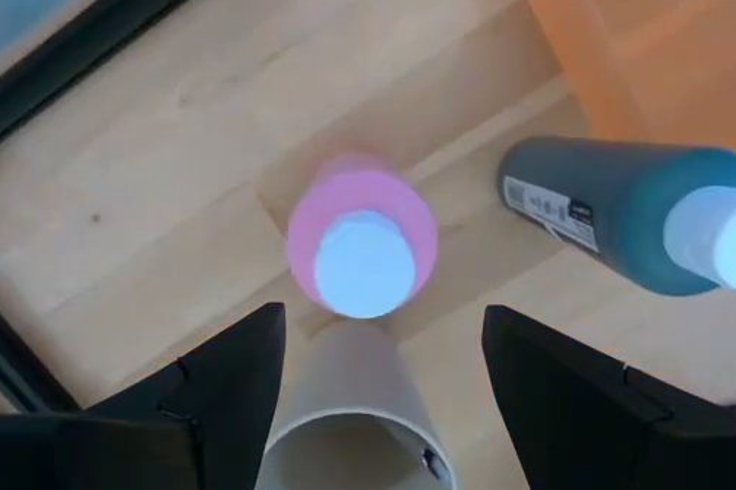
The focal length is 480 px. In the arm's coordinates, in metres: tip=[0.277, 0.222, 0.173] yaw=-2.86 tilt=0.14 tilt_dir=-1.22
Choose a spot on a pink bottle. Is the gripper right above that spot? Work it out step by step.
Pink bottle: at (362, 223)
Going straight down, the gripper lands at: (378, 298)
Error right in the picture ≈ -0.004 m
Error up in the picture ≈ 0.020 m
Picture right, in the arm's axes = (cos(yaw), sin(yaw)) = (cos(-2.86), sin(-2.86)) = (-0.961, -0.278)
Picture up, in the arm's axes = (-sin(yaw), cos(yaw)) = (0.278, -0.961)
Move = error right × picture right + error up × picture up = -0.004 × (-0.961, -0.278) + 0.020 × (0.278, -0.961) = (0.009, -0.018) m
Target = tip + move = (0.277, 0.222) + (0.009, -0.018) = (0.286, 0.204) m
Length of the move = √(0.009² + (-0.018)²) = 0.02012 m
Lined up (within 0.02 m)? 0.02012 ≥ 0.02, so no
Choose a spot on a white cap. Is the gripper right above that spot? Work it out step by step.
White cap: at (733, 228)
Going straight down, the gripper lands at: (378, 298)
Error right in the picture ≈ 0.094 m
Error up in the picture ≈ 0.019 m
Picture right, in the arm's axes = (cos(yaw), sin(yaw)) = (cos(-2.86), sin(-2.86)) = (-0.961, -0.278)
Picture up, in the arm's axes = (-sin(yaw), cos(yaw)) = (0.278, -0.961)
Move = error right × picture right + error up × picture up = 0.094 × (-0.961, -0.278) + 0.019 × (0.278, -0.961) = (-0.085, -0.044) m
Target = tip + move = (0.277, 0.222) + (-0.085, -0.044) = (0.192, 0.178) m
Length of the move = √((-0.085)² + (-0.044)²) = 0.096 m
Lined up (within 0.02 m)? 0.096 ≥ 0.02, so no
